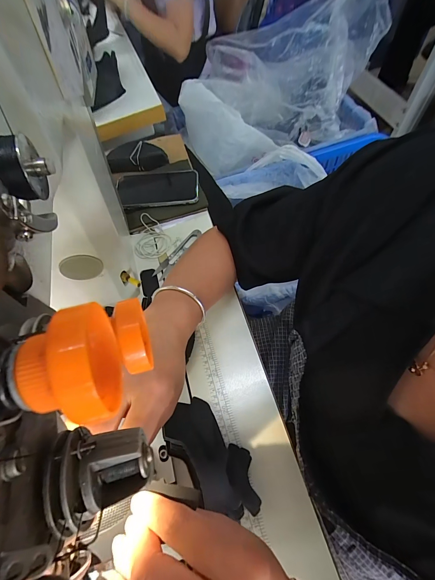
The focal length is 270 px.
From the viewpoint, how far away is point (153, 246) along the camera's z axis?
1.661 feet

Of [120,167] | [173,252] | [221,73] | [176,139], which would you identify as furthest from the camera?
[221,73]

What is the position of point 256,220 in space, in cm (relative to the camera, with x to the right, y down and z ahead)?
(4.8, -8.4, 33.3)

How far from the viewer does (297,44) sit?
767mm

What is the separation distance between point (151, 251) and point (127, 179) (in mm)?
171

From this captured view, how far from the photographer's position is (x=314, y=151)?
2.744ft

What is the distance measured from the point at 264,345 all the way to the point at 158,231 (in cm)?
31.0

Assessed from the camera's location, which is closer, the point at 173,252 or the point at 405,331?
the point at 405,331

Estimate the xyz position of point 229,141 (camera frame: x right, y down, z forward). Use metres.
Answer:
(0.035, -0.434, 0.799)

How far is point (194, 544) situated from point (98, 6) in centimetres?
127.9

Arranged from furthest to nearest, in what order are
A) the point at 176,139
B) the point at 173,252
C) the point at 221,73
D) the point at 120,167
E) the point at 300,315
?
1. the point at 221,73
2. the point at 176,139
3. the point at 120,167
4. the point at 173,252
5. the point at 300,315

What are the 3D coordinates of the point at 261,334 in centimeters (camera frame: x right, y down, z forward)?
(9.5, 9.5, 58.5)

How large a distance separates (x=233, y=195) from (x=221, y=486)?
645 millimetres

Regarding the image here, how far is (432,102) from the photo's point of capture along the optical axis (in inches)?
54.78

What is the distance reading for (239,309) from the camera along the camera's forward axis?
433mm

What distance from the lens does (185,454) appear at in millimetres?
328

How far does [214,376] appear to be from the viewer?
0.396 metres

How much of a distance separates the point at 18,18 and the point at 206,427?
397 mm

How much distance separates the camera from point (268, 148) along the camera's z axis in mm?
832

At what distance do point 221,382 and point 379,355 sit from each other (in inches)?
8.84

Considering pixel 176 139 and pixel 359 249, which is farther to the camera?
pixel 176 139

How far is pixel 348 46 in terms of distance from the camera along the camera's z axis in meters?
0.828

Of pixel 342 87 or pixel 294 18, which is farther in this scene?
pixel 342 87
